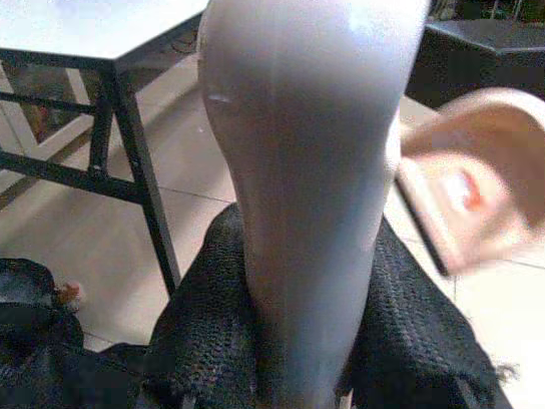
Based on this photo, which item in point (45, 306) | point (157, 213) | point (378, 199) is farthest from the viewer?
point (45, 306)

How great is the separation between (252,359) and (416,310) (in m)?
0.025

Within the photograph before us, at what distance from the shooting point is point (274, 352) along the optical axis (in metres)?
0.066

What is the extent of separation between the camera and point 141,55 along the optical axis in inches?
17.29

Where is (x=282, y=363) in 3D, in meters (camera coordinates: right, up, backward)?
(0.001, -0.026, -0.066)

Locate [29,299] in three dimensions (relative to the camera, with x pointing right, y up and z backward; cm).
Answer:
(-50.8, -19.8, -83.5)

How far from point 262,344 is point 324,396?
14mm

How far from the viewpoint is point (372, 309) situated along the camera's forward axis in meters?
0.064

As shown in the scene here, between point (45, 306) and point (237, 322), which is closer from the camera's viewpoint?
point (237, 322)

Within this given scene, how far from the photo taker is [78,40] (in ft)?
1.480

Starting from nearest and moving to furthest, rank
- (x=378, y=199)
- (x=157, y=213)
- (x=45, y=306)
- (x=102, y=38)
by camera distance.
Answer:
(x=378, y=199)
(x=102, y=38)
(x=157, y=213)
(x=45, y=306)

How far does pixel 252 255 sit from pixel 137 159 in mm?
498

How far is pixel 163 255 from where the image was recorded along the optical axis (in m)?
0.645

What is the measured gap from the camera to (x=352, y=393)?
0.075 metres

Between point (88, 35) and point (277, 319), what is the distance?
1.654 feet

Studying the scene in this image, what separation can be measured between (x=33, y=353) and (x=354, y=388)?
0.794 meters

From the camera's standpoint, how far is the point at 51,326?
79.3cm

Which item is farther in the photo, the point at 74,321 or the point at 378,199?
the point at 74,321

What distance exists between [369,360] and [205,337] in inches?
0.99

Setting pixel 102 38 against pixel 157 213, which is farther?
pixel 157 213

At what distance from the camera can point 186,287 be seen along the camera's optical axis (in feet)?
0.216

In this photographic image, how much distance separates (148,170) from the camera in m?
0.553

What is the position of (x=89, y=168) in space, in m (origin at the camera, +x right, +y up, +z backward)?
(-0.281, 0.054, -0.614)
